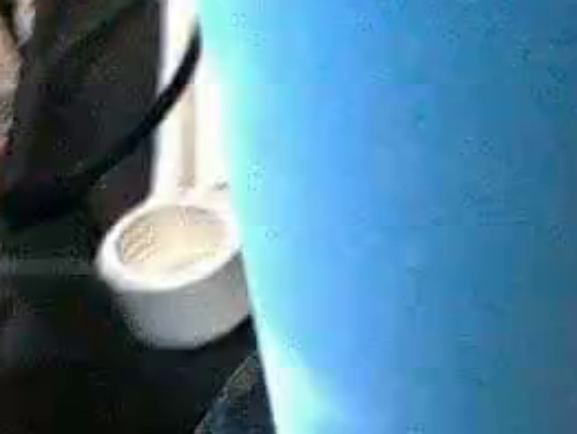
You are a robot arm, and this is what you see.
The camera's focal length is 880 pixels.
From the camera, how far is the surface at (443, 145) in cm?
4.4 centimeters or so.
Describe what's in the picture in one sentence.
A white ring-shaped part with a pale upright piece behind it sits against a dark background with a black cable, partly hidden by a large smooth blue surface on the right.
Estimate, in the real 3D scene, the distance from the surface at (564, 18) to the point at (575, 209). Report lengths in cm.
Around 1.0 centimeters.
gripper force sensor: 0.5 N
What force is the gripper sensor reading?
0.5 N
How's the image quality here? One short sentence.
It's blurry and low resolution, with visible compression artifacts.
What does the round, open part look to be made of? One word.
Plastic
